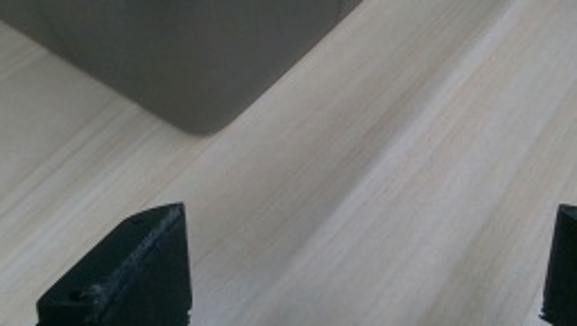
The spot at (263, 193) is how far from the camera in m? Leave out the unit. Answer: 0.148
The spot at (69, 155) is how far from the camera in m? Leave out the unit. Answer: 0.160
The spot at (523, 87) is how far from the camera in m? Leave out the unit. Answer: 0.167
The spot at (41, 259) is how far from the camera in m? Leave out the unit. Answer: 0.141
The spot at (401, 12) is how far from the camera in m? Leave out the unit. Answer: 0.191
